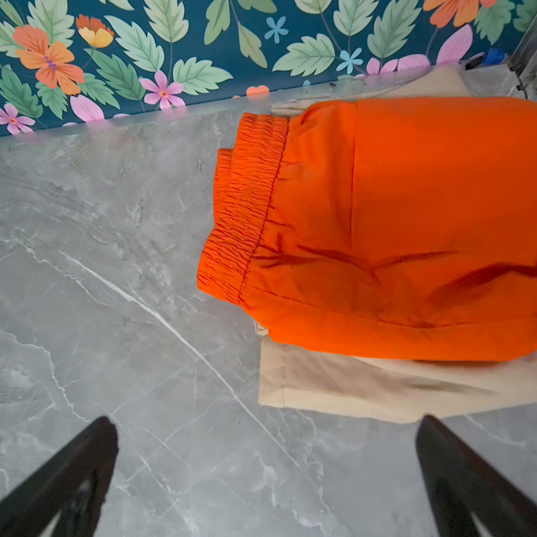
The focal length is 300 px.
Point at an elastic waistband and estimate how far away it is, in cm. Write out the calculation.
Pixel: (245, 209)
Edges: (214, 296), (260, 115)
Span in the image = √((260 − 214)² + (296 − 115)²) = 187 px
True span ≈ 16.8 cm
Distance = focal length × true span ÷ span in the image = 300 × 16.8 ÷ 187 = 27.0 cm
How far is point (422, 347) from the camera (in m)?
0.21
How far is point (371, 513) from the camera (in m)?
0.23
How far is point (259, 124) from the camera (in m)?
0.29
